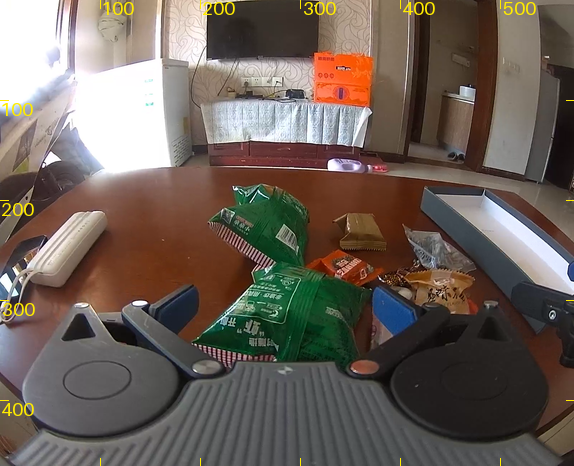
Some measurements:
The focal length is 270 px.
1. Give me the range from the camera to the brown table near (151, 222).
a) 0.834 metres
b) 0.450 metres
b)
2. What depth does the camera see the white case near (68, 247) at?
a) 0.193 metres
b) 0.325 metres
b)
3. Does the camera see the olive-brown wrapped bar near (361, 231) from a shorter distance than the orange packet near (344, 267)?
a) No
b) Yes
a)
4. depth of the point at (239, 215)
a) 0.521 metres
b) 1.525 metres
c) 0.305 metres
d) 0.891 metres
c)
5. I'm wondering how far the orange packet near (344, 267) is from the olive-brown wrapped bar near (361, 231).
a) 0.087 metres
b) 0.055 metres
a)
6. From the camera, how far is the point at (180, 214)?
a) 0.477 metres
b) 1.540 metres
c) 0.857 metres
a)
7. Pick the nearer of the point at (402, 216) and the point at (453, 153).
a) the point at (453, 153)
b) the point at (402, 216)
b)
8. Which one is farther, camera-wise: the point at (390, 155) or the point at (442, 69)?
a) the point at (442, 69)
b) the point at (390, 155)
a)
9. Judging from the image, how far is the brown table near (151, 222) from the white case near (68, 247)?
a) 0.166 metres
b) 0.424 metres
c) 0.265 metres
a)
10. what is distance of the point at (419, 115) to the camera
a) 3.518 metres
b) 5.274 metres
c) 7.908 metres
a)
